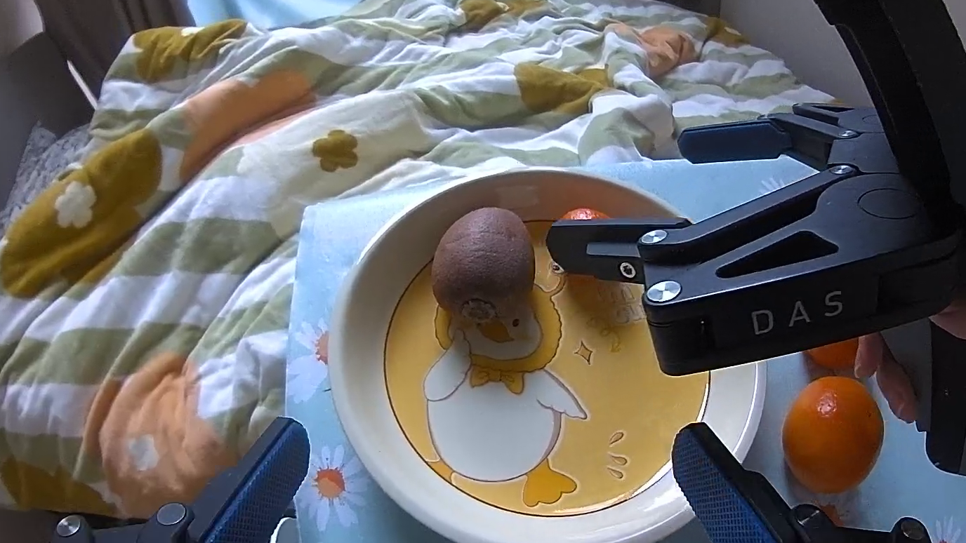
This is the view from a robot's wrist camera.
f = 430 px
(1) Say the depth of the brown kiwi located at (481, 273). Answer in cm.
Solution: 19.3
(2) Measure the width of the brown kiwi located at (481, 273) from the image. Answer in cm.
Solution: 4.8
(3) How distant is the cream plate located at (524, 438) from the small orange located at (832, 426)? Answer in cm.
Solution: 14.3
